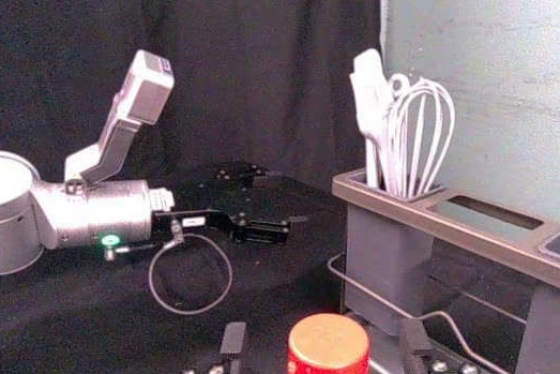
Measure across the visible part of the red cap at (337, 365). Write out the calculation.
Real span ≈ 2.9 cm
Endpoints: (287, 365), (368, 365)
Span in pixels = 368 - 287 = 81 px
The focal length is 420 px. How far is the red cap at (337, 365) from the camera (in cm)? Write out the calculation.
Distance = focal length × real span / span in pixels = 420 × 2.9 / 81 = 15.0 cm
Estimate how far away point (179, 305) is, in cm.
44.3
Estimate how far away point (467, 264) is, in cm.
52.4
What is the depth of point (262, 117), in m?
0.918
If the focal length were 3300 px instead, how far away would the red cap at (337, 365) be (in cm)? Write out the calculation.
Distance = focal length × real span / span in pixels = 3300 × 2.9 / 81 = 118.1 cm
